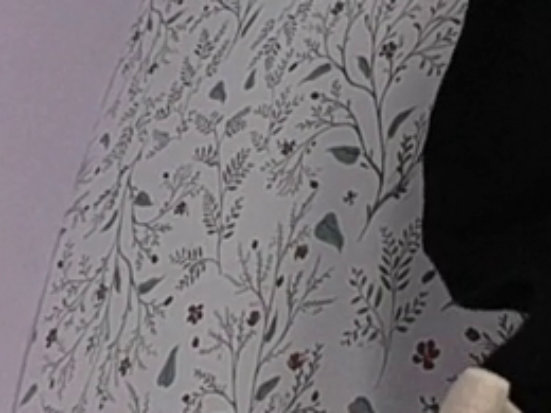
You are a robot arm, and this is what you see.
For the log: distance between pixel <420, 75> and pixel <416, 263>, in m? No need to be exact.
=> Roughly 0.15 m
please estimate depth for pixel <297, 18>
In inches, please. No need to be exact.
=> Roughly 25 in
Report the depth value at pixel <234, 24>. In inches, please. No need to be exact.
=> Roughly 27 in
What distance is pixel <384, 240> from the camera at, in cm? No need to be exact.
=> Roughly 45 cm
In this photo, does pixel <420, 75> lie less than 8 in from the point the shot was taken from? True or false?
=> False
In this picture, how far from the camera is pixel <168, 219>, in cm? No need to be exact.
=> Roughly 61 cm
